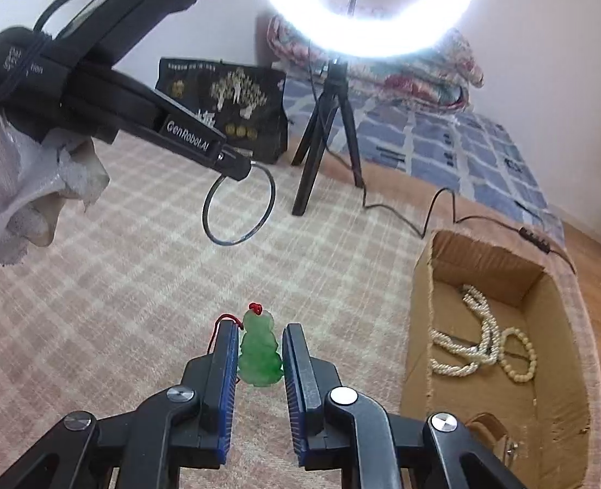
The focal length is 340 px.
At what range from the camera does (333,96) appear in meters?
0.396

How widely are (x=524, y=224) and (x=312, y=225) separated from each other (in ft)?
1.384

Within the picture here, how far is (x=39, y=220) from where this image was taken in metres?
0.117

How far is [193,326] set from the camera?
272 mm

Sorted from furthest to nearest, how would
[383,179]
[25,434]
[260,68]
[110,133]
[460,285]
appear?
1. [383,179]
2. [260,68]
3. [460,285]
4. [25,434]
5. [110,133]

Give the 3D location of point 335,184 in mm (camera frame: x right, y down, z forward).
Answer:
(54, -90, 500)

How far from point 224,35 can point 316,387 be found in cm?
106.8

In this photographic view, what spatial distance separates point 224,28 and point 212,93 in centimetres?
56.1

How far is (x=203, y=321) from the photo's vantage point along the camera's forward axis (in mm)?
278

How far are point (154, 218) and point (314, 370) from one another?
13.23 inches

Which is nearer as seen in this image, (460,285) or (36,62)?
(36,62)

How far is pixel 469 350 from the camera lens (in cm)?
27.9

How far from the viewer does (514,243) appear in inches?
18.37

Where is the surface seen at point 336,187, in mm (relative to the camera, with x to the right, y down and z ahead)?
(55, -85, 494)

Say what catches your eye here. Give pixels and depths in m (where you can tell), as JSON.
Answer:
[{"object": "red cord", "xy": [256, 308]}, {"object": "green jade pendant", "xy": [262, 352], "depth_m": 0.115}]

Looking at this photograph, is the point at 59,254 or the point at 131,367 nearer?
the point at 131,367

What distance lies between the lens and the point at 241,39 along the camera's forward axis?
3.172ft

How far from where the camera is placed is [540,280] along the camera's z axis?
32.1 cm
